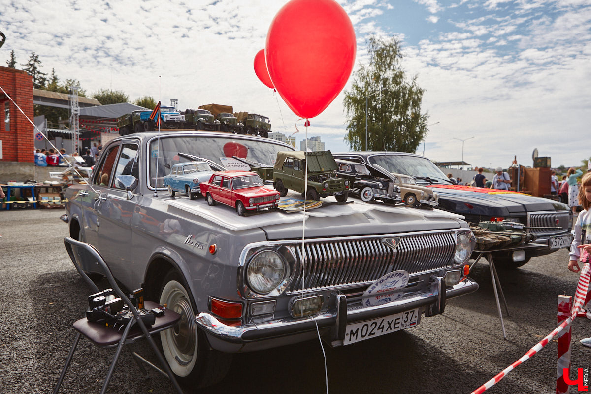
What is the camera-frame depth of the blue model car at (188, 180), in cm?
291.8
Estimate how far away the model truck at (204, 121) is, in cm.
425.6
